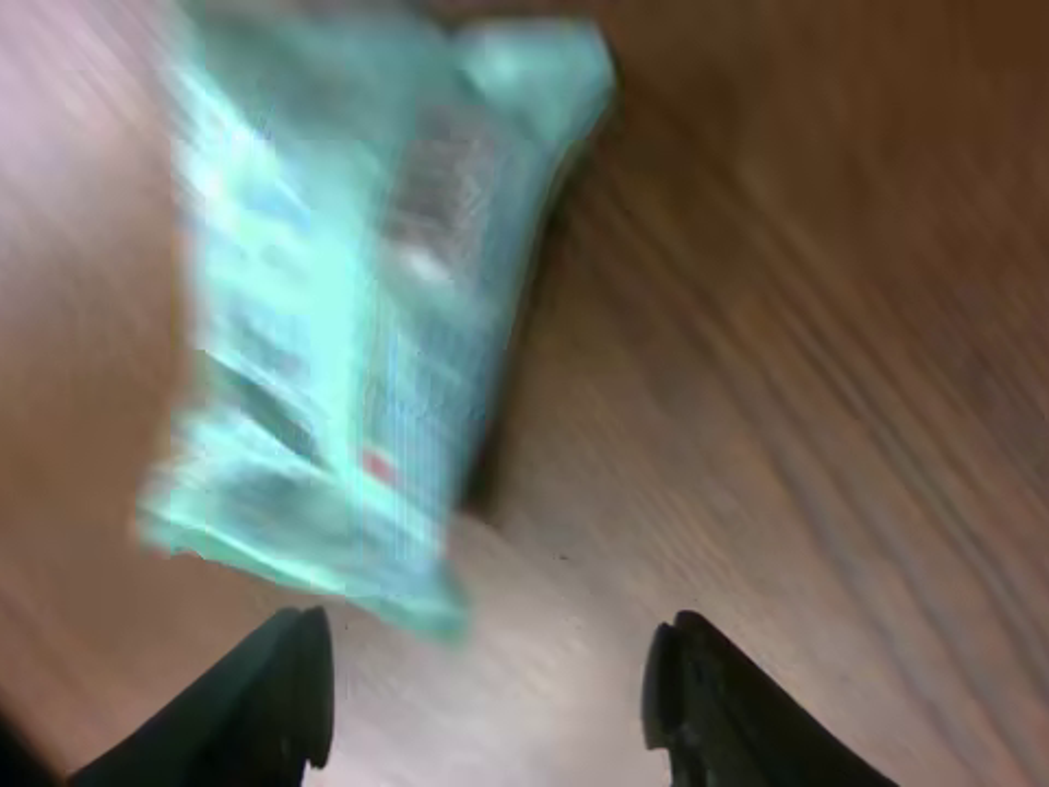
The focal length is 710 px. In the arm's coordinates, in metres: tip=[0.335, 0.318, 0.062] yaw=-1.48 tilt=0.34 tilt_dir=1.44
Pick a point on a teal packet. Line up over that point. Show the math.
Teal packet: pixel (381, 134)
Going straight down, the gripper lands at: (582, 446)
Error right in the picture ~ -0.037 m
Error up in the picture ~ 0.065 m
Picture right, in the arm's axes = (cos(yaw), sin(yaw)) = (cos(-1.48), sin(-1.48)) = (0.091, -0.996)
Picture up, in the arm's axes = (-sin(yaw), cos(yaw)) = (0.996, 0.091)
Move = error right * picture right + error up * picture up = -0.037 * (0.091, -0.996) + 0.065 * (0.996, 0.091) = (0.061, 0.043) m
Target = tip + move = (0.335, 0.318) + (0.061, 0.043) = (0.396, 0.361) m
Length of the move = sqrt(0.061**2 + 0.043**2) = 0.075 m
Already lined up (within 0.02 m)? 0.075 >= 0.02, so no
